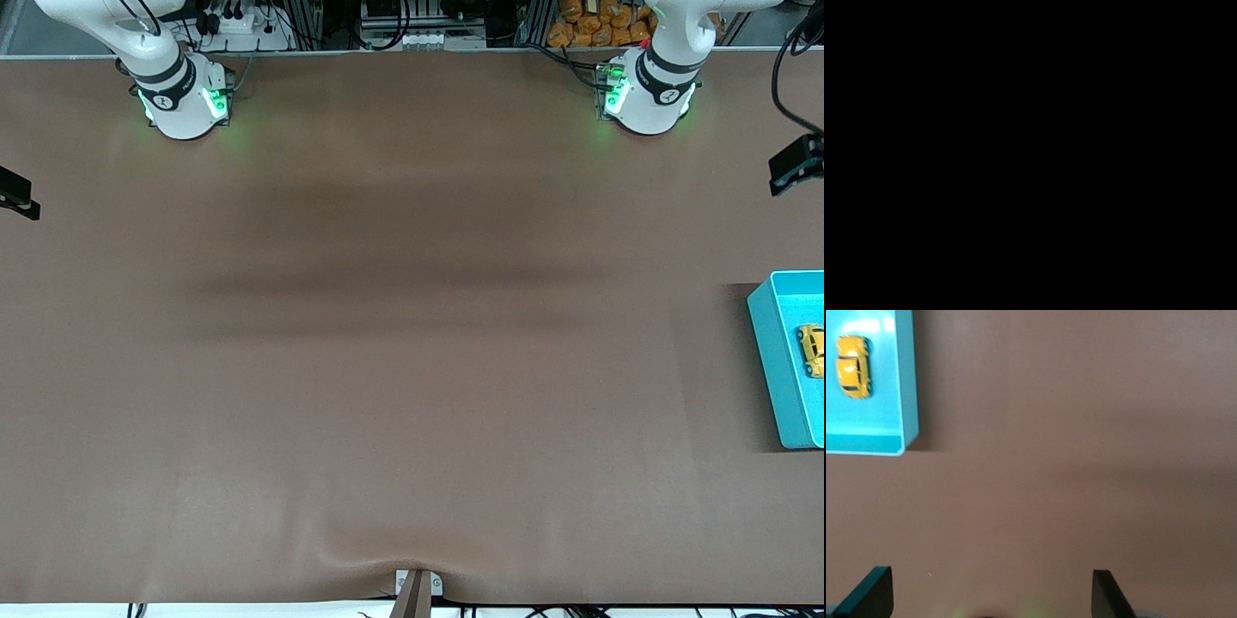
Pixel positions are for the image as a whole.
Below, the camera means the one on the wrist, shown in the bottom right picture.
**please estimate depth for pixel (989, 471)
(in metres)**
0.633

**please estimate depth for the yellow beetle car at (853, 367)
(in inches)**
21.6

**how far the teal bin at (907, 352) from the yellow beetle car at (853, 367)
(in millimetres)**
97

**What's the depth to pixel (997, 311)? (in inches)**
21.9

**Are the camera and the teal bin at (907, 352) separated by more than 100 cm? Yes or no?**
No

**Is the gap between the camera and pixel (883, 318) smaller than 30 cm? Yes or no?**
No

